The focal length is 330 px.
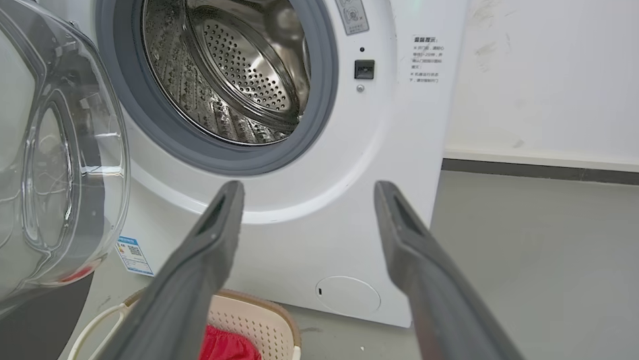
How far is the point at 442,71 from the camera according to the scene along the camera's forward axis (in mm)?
350

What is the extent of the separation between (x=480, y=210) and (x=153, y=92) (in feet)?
2.749

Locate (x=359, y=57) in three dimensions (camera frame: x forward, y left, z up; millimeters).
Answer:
(380, -45, 140)

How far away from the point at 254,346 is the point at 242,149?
0.337 m

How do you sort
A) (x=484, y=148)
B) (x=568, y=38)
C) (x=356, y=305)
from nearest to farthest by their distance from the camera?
(x=356, y=305) → (x=568, y=38) → (x=484, y=148)

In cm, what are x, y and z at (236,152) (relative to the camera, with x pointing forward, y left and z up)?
(52.3, 13.4, 4.5)

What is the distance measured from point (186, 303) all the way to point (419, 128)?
361mm

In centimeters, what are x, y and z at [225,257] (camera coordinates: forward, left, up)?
(8.9, 2.6, -2.1)

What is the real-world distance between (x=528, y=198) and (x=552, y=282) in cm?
29.7

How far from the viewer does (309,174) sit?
484 mm

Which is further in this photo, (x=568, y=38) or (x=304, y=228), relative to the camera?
(x=568, y=38)

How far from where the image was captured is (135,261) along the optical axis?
27.38 inches

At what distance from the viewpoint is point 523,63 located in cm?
86.7

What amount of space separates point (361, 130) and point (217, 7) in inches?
22.28

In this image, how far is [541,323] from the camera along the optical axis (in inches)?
25.36

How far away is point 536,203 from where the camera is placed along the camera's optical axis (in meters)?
0.927

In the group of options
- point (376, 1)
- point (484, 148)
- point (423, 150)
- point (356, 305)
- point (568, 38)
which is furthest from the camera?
point (484, 148)

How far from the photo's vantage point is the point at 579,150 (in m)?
0.955

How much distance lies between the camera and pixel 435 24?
327 millimetres

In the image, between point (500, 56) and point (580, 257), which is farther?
point (500, 56)

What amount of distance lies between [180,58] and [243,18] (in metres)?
0.178

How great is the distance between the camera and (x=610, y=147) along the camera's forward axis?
933mm
